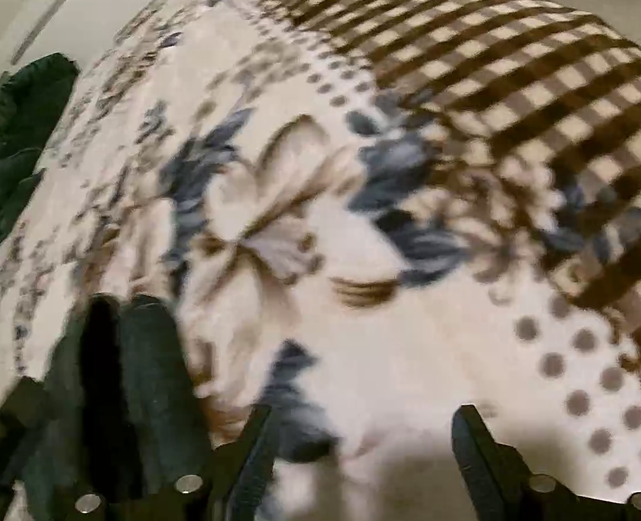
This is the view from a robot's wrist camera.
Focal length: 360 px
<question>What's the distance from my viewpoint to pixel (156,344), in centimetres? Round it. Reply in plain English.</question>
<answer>It's 24 centimeters away.</answer>
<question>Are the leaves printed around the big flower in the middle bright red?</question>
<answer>No, they're greyish blue.</answer>
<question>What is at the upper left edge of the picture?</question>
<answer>It is a dark green, bunched-up item that looks like fabric.</answer>
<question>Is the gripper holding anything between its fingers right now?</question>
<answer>No, nothing is held.</answer>
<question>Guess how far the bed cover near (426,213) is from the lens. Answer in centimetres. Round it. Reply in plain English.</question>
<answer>I'd say 20 centimeters.</answer>
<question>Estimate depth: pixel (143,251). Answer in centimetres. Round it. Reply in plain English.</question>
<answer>It's about 31 centimeters away.</answer>
